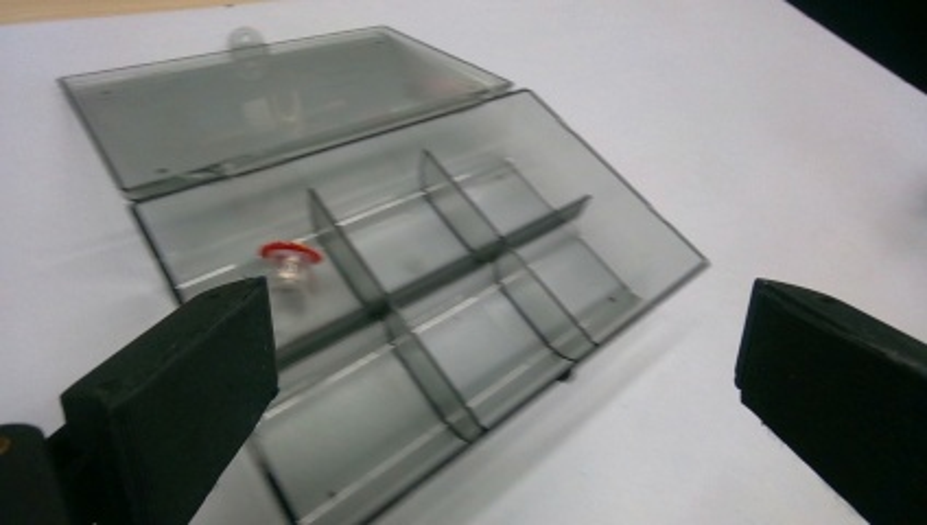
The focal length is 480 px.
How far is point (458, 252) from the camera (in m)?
0.227
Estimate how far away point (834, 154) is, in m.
0.373
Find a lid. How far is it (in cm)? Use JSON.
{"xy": [197, 119], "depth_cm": 21.5}
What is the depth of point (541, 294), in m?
0.196
